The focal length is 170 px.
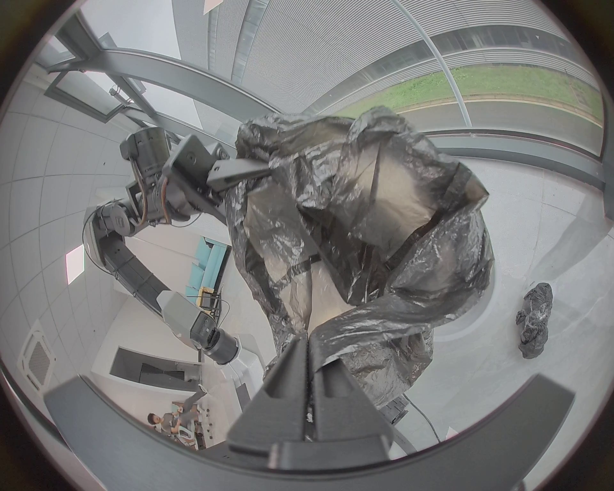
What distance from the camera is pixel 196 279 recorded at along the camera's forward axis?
12.059 feet

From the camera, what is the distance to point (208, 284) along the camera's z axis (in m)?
3.52

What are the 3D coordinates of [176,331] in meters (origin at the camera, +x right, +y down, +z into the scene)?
(-0.311, 0.203, 0.308)

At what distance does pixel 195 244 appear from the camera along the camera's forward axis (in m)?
3.91

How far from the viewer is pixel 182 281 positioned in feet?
11.81

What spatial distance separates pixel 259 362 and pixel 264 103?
1.24 m

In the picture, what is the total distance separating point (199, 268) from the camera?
3748 millimetres

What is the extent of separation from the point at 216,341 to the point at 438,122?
3.380 ft

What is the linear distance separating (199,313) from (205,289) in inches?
141.47

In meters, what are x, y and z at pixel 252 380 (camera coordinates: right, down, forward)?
(-0.133, 0.325, 0.329)

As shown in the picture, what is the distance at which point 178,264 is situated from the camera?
358.0 cm

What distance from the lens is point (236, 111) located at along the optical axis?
0.75 metres

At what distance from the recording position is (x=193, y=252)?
388.8 cm

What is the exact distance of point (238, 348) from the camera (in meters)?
0.40

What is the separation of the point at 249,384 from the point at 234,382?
5.1cm

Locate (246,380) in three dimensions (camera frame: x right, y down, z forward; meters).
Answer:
(-0.148, 0.332, 0.330)

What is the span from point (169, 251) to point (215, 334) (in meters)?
4.41
